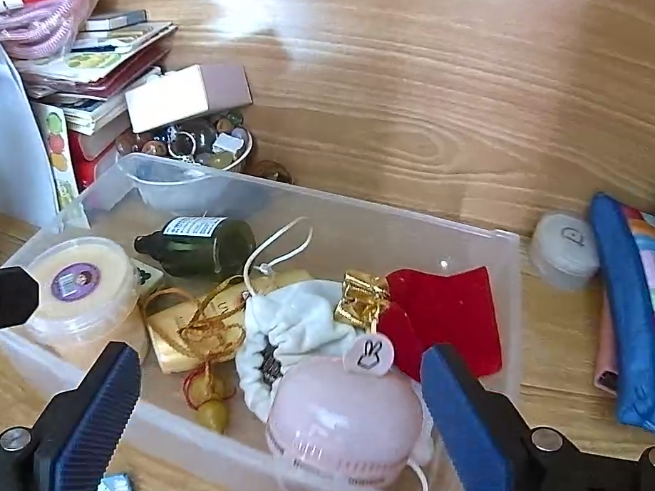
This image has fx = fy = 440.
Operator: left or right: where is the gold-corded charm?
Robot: left
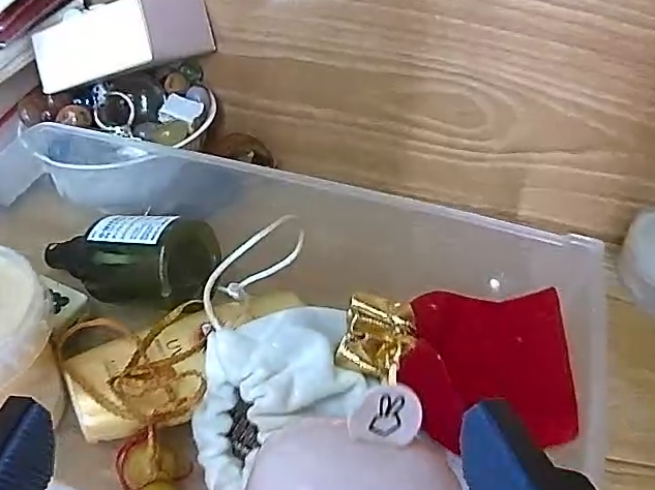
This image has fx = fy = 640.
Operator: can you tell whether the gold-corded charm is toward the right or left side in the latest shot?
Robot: left
